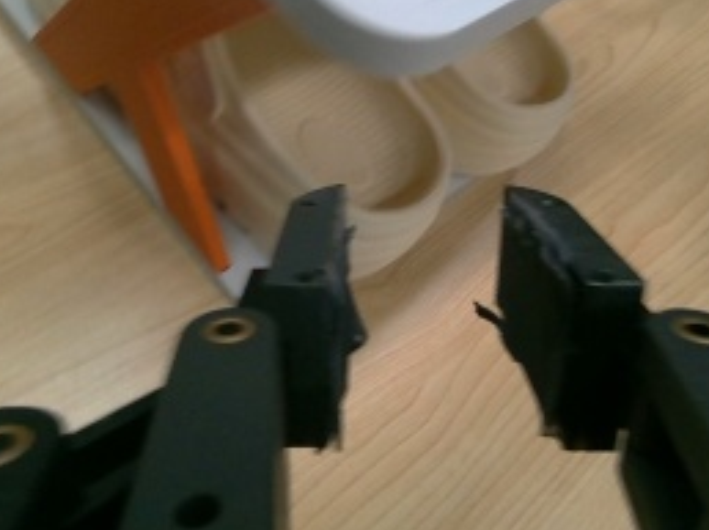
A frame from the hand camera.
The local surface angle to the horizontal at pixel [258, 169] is 65°.
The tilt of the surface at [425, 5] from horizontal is 3°.
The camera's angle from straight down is 29°.
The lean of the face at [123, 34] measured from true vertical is 4°.
